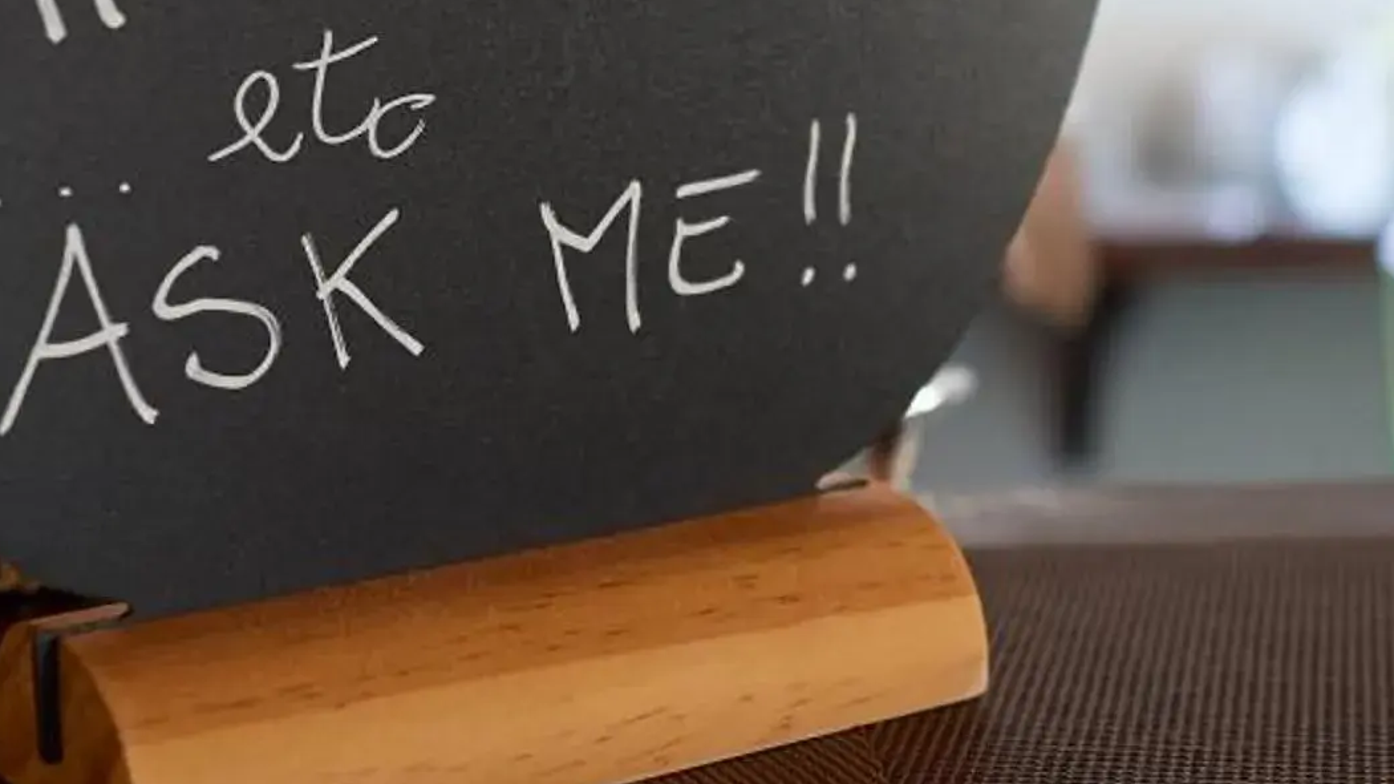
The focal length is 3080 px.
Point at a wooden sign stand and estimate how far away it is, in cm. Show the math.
Pixel: (481, 686)
Edges: (3, 774), (975, 590)
Span in the image = √((975 − 3)² + (774 − 590)²) = 989 px
True span ≈ 16.7 cm
Depth = focal length × true span ÷ span in the image = 3080 × 16.7 ÷ 989 = 52.0 cm
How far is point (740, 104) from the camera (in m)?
0.557
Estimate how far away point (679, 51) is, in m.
0.550
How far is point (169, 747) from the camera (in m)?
0.491
